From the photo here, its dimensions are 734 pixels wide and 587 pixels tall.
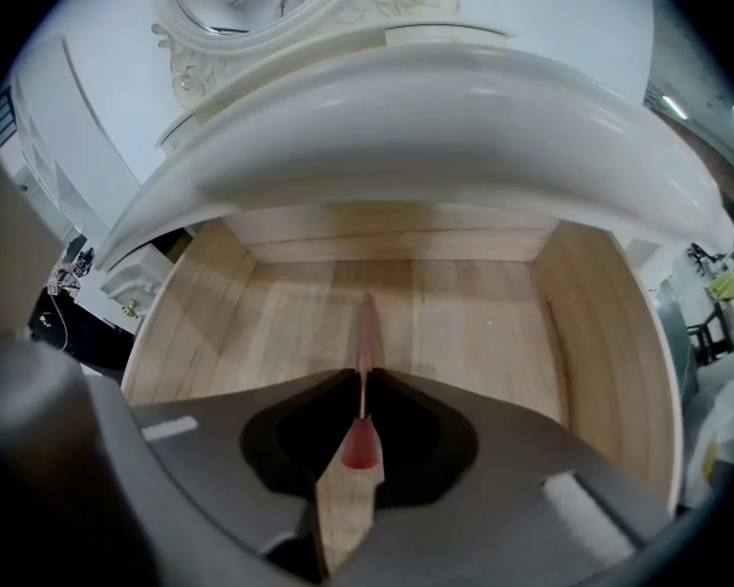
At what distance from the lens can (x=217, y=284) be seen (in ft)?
0.493

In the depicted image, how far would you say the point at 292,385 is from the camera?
0.080m

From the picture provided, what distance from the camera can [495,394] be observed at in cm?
10.3

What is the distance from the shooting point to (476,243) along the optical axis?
14.4cm

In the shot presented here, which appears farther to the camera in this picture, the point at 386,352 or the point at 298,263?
the point at 298,263

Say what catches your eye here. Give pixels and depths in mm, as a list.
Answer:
- bare drawer floor (487, 306): 136 mm

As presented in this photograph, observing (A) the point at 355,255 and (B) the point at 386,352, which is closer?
(B) the point at 386,352

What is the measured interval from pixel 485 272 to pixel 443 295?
0.050 meters

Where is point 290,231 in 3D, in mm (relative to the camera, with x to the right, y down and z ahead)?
(-72, -58, 159)

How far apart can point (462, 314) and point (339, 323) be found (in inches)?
3.96

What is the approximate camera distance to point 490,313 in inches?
5.21

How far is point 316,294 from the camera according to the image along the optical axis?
169 mm

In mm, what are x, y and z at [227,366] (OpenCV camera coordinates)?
(-133, 71, 144)

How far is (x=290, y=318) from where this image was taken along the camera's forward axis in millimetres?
161

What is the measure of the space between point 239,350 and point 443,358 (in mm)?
179

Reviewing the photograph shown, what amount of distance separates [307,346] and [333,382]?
0.065 m

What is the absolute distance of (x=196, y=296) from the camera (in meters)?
0.127

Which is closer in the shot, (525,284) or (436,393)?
(436,393)
